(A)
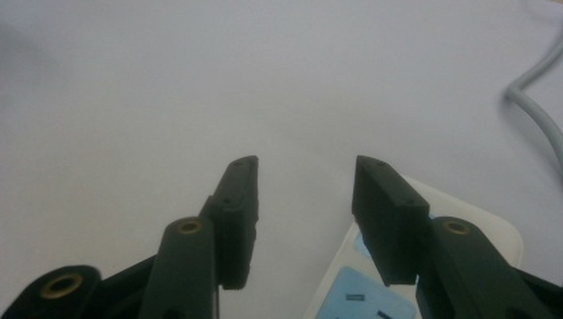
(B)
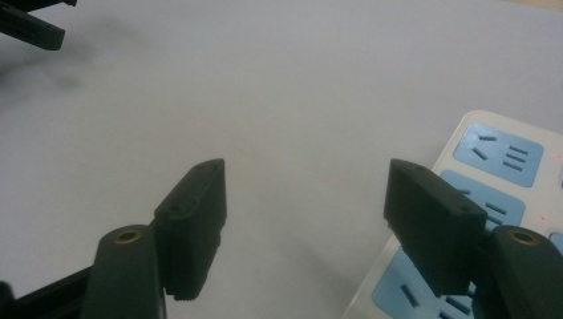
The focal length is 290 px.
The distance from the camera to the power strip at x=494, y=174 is 13.3 cm.
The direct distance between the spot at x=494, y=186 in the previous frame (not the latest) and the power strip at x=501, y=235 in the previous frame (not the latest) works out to 5.3 cm.
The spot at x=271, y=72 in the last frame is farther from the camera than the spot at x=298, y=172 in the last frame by 7.5 cm.
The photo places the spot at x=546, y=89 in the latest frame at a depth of 21.6 cm.
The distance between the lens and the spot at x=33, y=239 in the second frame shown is 16.0 cm.
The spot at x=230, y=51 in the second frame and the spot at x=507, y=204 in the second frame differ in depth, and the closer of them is the spot at x=507, y=204 in the second frame.
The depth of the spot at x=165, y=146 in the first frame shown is 20.9 cm.
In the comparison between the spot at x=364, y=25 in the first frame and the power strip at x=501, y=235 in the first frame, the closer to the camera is the power strip at x=501, y=235 in the first frame.
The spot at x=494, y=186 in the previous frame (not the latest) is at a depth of 17.3 cm.
